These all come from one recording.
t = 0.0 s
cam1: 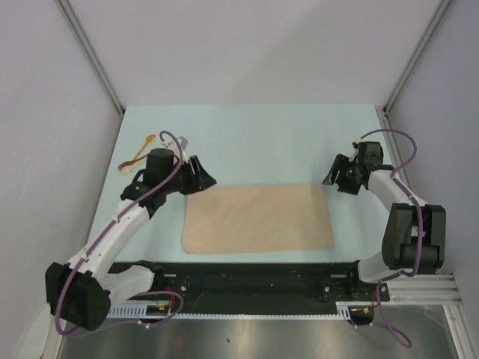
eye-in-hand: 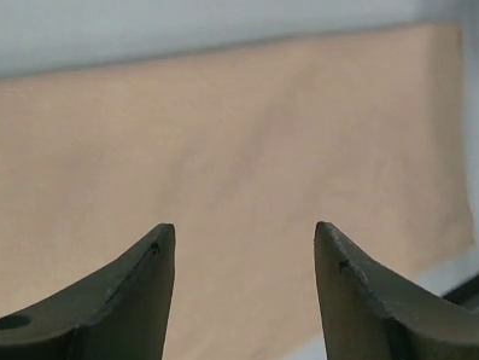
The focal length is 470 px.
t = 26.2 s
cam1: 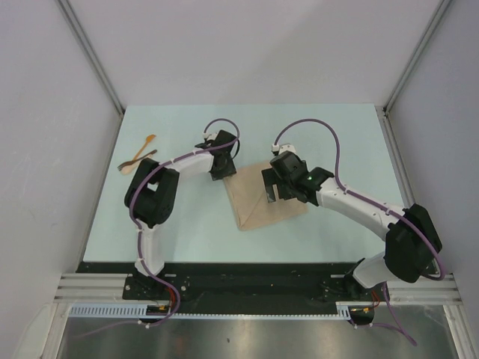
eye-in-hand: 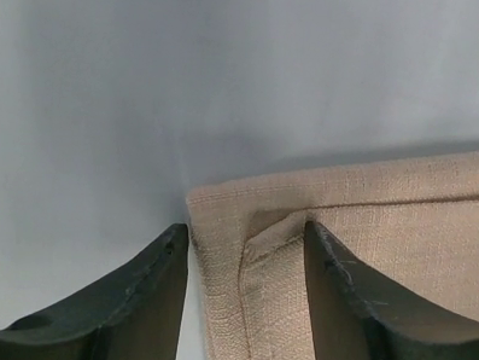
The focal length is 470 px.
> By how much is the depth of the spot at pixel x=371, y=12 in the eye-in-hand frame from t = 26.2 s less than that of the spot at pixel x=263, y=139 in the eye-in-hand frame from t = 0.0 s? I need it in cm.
22.7
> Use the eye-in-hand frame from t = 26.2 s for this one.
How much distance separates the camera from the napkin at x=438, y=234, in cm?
16.2
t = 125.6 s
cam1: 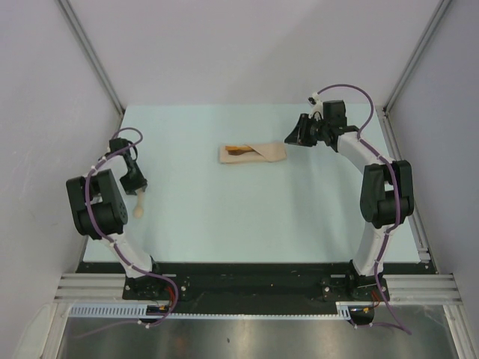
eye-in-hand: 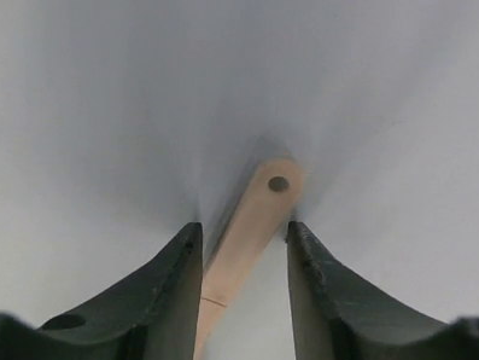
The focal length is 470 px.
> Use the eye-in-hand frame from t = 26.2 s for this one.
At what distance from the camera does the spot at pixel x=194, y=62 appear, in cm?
13.0
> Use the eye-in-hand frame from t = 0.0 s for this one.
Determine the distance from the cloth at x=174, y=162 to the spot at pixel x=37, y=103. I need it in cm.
9.2
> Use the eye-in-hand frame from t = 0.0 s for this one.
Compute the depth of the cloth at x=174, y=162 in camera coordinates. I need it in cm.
31.9
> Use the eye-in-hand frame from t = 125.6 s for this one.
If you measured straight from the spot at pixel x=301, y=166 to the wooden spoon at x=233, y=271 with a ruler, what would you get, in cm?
4.2
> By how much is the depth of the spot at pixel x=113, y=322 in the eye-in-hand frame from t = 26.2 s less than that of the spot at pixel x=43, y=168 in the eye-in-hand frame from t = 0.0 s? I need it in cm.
20.1
